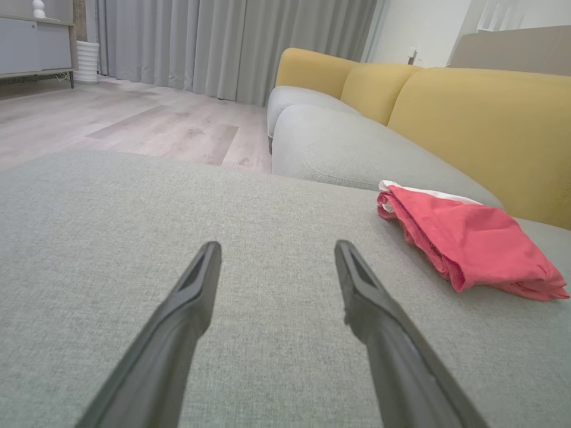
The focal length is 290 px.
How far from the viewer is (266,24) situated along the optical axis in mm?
3254

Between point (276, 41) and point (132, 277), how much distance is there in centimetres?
371.0

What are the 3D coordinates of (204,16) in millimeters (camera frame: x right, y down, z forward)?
(-878, -2133, 3162)

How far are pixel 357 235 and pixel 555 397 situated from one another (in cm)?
20.0

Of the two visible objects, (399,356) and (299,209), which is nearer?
(399,356)

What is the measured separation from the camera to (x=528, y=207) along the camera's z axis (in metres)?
0.75

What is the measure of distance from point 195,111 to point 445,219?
2.65 m

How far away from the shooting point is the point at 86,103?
208.6 cm

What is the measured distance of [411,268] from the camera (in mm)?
285

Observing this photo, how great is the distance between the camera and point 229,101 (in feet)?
11.12

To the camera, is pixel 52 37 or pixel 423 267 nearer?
pixel 423 267

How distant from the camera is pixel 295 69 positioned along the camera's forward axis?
106.28 inches

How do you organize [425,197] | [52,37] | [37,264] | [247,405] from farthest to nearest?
[52,37] > [425,197] > [37,264] > [247,405]

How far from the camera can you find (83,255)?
0.22m

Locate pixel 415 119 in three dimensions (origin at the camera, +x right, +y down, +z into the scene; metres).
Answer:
(0.609, -0.445, 1.401)

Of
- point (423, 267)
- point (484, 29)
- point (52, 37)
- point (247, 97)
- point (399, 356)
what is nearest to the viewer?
point (399, 356)

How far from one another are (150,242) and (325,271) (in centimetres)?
15.3

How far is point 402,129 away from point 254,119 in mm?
1619

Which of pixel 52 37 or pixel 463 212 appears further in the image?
pixel 52 37

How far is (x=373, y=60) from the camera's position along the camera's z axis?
10.032ft

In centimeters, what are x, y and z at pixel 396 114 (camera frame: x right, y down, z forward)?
(59.5, -53.5, 160.5)

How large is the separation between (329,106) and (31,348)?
1.75 meters

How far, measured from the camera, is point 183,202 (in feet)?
1.04
